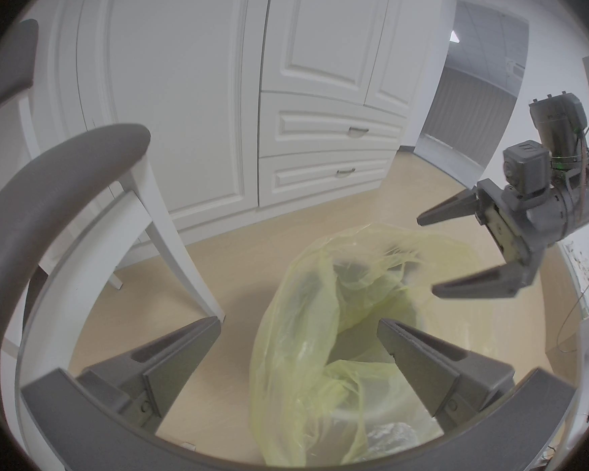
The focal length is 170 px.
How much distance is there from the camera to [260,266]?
0.534m

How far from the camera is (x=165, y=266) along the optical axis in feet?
1.585

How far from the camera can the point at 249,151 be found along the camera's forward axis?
17.50 inches

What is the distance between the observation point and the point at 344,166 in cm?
68.6

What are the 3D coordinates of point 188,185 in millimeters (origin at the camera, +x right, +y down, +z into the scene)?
(-283, -133, 413)

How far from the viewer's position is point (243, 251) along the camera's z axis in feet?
1.852

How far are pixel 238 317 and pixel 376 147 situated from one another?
864mm

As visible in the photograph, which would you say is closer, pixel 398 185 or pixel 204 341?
pixel 204 341

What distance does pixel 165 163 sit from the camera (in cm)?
34.2

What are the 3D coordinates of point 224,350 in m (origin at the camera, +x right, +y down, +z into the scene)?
(-0.167, 0.274, 0.353)

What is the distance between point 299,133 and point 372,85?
0.346m

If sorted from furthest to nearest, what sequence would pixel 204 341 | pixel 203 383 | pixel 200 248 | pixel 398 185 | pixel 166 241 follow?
pixel 398 185 > pixel 200 248 > pixel 203 383 > pixel 166 241 > pixel 204 341

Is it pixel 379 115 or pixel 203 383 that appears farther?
pixel 379 115

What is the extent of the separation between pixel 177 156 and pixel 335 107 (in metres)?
0.479

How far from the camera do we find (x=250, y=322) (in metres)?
0.411

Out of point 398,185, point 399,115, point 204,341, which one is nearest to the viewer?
point 204,341

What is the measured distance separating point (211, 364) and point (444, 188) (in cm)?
199.0

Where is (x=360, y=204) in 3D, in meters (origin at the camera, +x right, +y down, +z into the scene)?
(0.335, -0.160, 0.845)

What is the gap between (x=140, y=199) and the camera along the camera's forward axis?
13.2 cm

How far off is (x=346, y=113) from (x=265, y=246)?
53.4 cm

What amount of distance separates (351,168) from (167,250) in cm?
74.3

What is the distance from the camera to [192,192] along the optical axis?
0.435 meters

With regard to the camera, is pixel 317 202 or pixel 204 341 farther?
pixel 317 202
